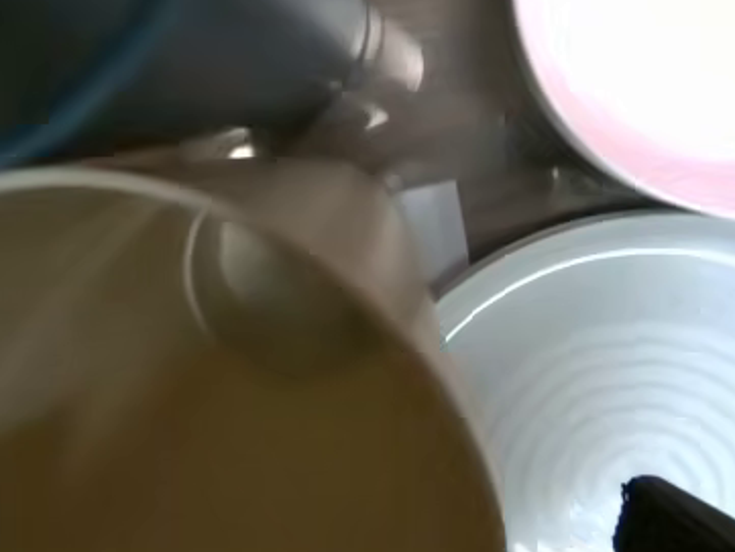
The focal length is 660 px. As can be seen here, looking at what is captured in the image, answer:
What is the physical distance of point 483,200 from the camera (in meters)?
0.23

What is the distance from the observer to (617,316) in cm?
21.7

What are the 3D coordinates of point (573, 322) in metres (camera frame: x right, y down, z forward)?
(0.066, 0.015, 0.219)

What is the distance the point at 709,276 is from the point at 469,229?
2.92 inches

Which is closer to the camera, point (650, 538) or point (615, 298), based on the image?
point (650, 538)

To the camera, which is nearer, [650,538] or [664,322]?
[650,538]

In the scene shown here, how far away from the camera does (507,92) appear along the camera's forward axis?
0.22 m

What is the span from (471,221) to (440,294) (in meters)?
0.03

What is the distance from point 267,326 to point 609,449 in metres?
0.12

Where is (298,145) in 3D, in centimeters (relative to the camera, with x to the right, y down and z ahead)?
(-2.5, -4.6, 23.2)

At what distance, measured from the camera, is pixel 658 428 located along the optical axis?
22.5 cm

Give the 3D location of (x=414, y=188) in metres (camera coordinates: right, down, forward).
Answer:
(0.016, -0.030, 0.231)

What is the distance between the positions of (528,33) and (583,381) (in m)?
0.12

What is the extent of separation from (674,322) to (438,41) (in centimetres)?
11.8

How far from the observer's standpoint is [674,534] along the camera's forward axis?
0.278 ft

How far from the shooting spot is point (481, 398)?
0.23 meters

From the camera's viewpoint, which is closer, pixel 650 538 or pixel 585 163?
pixel 650 538

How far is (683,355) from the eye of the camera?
218mm

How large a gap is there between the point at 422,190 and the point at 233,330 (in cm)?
8.4

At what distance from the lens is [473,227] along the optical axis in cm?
23.2

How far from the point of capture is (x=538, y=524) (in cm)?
23.6
